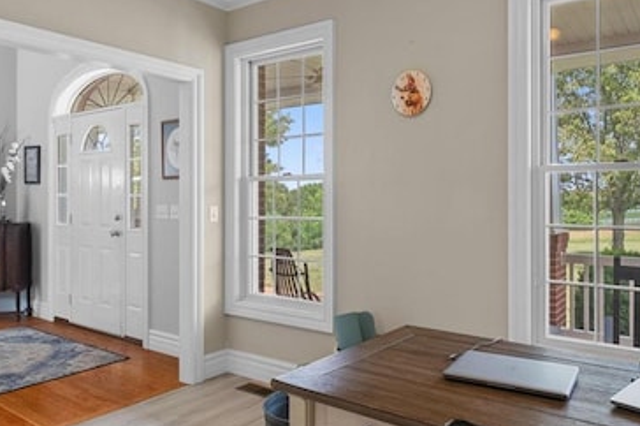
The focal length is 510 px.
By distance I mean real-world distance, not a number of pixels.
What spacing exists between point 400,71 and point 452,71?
0.34 metres

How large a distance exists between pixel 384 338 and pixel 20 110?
19.4 feet

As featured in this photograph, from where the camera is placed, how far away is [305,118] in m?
3.54

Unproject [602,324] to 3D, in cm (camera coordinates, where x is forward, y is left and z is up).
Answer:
(227, -134, -53)

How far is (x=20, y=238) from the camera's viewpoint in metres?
5.93

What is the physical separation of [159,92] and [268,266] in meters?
1.84

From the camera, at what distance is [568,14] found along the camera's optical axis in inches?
92.5

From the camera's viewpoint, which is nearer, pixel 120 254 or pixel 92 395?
pixel 92 395

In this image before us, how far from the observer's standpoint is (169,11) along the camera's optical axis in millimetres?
3546

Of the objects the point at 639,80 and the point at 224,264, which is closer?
the point at 639,80

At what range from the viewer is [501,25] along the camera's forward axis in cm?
246

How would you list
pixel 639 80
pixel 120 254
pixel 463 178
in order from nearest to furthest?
pixel 639 80, pixel 463 178, pixel 120 254

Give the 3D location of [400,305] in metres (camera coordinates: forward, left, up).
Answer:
(2.93, -0.47, -0.53)

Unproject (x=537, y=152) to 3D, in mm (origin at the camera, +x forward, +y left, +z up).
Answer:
(2405, -1087, 303)

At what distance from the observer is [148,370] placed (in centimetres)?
410

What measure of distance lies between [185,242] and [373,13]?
2.02 m

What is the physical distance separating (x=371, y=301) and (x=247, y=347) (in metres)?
1.19

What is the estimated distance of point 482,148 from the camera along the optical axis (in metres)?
2.54

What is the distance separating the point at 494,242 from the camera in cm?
251

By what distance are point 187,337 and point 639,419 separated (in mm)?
3200

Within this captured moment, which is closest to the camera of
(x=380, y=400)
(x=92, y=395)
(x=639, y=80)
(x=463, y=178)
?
(x=380, y=400)

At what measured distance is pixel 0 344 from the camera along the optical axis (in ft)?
16.2

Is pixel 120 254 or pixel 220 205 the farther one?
pixel 120 254
